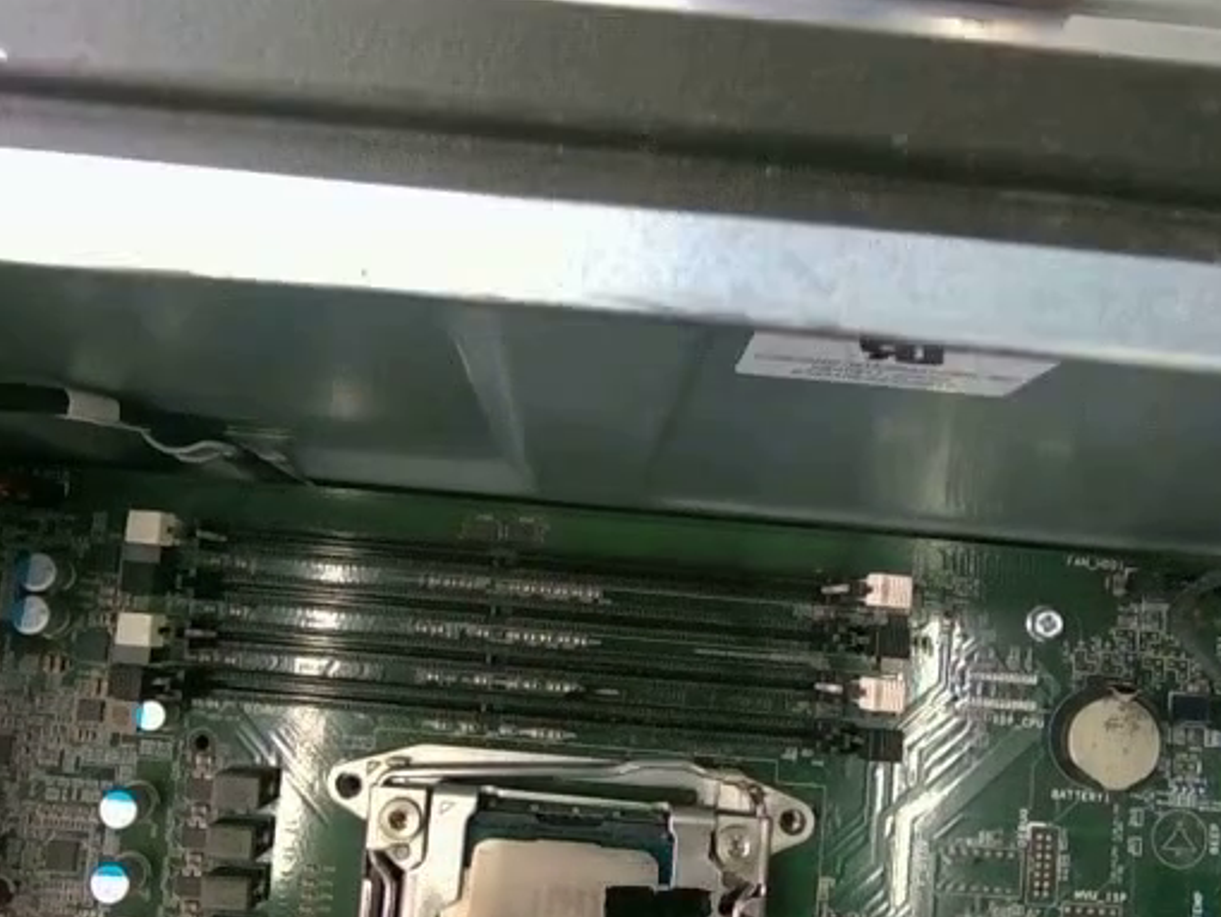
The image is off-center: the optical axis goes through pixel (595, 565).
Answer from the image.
Query: Find the coin cell battery in the camera frame (x forward, y right, z up) and report its coordinates in centimetres.
Result: (19.9, 10.7, -3.6)
